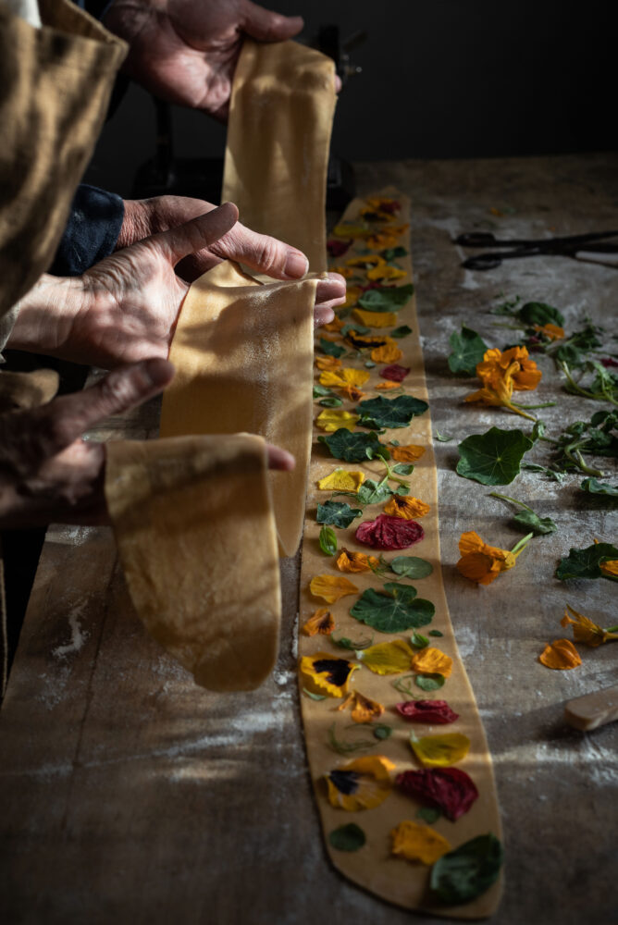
From where the picture was taken, the green leaf @ column 393, row 609 is about 728 millimeters away.
At full length, the green leaf @ column 393, row 609 measures close to 46 millimeters.
The image puts the red flower petal @ column 440, row 789 at a depth of 637 millimeters.
The longest visible dimension of the red flower petal @ column 440, row 789 is 39 millimeters.
